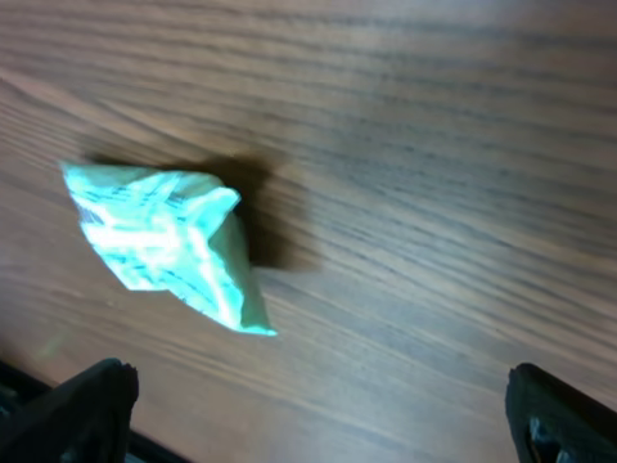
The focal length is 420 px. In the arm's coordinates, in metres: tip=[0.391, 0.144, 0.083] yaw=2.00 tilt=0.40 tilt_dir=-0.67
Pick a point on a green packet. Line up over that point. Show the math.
Green packet: at (158, 220)
Where the gripper would land: (408, 200)
Gap right in the image: about -0.100 m
Gap up in the image: about -0.016 m
Image right, in the arm's axes = (cos(yaw), sin(yaw)) = (cos(2.00), sin(2.00)) = (-0.416, 0.909)
Image up, in the arm's axes = (-sin(yaw), cos(yaw)) = (-0.909, -0.416)
Move = gap right * image right + gap up * image up = -0.100 * (-0.416, 0.909) + (-0.016) * (-0.909, -0.416) = (0.056, -0.084) m
Target = tip + move = (0.391, 0.144) + (0.056, -0.084) = (0.447, 0.060) m
Distance to move = sqrt(0.056^2 + (-0.084)^2) = 0.101 m
Lined up before moving (within 0.02 m)? 0.101 >= 0.02, so no
